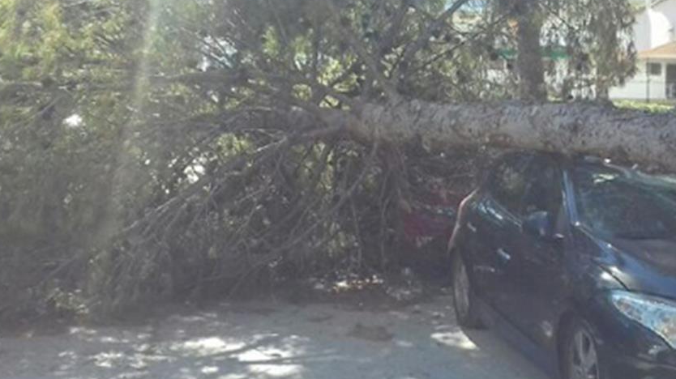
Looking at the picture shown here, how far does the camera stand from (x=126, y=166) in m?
7.84

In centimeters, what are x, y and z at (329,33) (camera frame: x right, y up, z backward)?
(-7, 134, -840)

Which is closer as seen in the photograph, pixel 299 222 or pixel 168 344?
pixel 168 344

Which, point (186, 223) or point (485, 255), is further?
point (186, 223)

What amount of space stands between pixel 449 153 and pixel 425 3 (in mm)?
1405

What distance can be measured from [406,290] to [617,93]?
144 inches

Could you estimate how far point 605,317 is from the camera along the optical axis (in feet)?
15.4

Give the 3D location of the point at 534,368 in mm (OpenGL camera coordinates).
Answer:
(1298, -1185, -6418)

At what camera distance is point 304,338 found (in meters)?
7.57

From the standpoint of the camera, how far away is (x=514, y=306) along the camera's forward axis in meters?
6.15

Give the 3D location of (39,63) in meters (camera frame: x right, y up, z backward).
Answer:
(-2.35, 0.99, -7.69)

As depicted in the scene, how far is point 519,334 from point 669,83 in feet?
110

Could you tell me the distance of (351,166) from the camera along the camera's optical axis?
9.15 m

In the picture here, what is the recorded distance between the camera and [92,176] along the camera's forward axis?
7.76 m

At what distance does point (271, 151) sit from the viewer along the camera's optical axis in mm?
8717

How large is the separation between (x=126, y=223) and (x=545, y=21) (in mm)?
4293

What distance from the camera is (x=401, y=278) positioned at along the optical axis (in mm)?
9441

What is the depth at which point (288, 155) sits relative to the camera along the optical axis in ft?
29.3

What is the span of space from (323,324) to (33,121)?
2861 mm

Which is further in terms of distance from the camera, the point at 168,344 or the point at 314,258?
the point at 314,258

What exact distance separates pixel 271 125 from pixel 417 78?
1.44 meters
